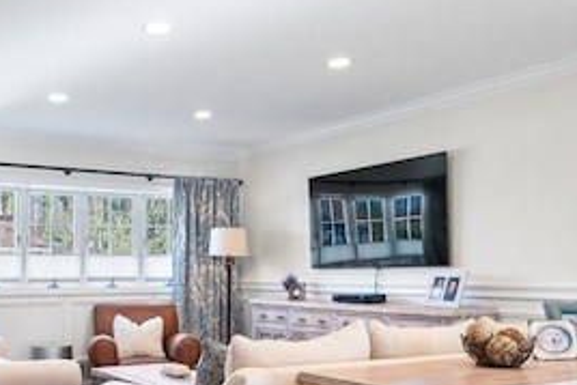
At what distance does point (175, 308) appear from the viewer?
6514 millimetres

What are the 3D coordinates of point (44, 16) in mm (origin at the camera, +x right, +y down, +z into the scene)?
(-1203, -867, 3413)

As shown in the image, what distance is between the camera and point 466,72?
4.80 m

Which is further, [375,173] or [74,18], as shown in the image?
[375,173]

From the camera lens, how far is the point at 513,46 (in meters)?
4.35

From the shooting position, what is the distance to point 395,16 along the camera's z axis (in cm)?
374

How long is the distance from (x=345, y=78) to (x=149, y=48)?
139 cm

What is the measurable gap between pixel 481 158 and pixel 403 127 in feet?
2.44

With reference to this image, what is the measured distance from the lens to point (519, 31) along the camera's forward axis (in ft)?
13.5

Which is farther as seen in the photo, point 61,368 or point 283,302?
point 283,302

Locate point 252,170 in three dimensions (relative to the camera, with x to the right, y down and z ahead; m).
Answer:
(-0.39, -0.20, 7.26)

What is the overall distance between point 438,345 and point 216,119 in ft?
11.3

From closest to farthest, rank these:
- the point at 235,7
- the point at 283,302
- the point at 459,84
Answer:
the point at 235,7 < the point at 459,84 < the point at 283,302

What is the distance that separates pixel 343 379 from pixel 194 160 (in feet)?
17.2

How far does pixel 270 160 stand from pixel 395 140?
1.61 metres

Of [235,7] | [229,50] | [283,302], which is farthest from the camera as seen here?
[283,302]

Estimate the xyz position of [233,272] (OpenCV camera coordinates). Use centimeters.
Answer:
(-56, 81, 705)

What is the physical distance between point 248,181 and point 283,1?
3.97 meters

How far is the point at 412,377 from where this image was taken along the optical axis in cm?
213

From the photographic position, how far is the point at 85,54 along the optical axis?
401cm

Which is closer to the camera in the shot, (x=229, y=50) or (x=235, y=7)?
(x=235, y=7)

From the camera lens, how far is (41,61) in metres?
4.07

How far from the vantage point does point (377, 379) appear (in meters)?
2.07
